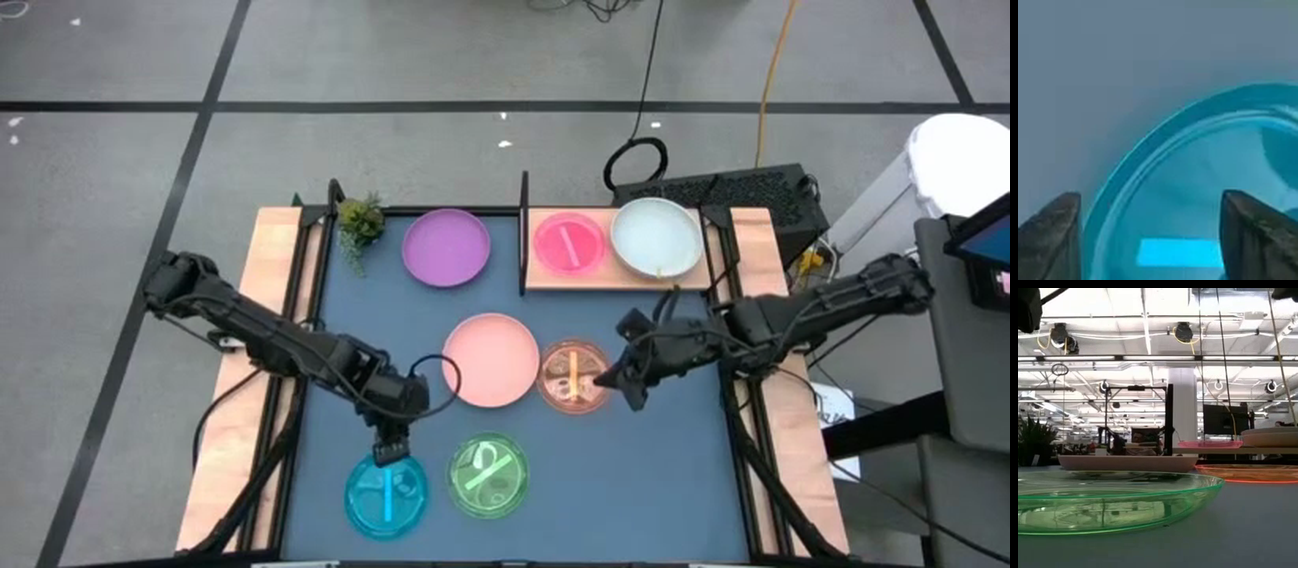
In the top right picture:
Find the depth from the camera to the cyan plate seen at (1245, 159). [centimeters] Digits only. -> 22.2
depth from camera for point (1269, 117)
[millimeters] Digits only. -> 222
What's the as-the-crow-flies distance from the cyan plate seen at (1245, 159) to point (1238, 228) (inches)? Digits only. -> 5.1
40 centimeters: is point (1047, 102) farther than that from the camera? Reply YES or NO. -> NO
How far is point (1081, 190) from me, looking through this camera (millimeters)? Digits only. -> 195
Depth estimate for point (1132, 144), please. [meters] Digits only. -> 0.198
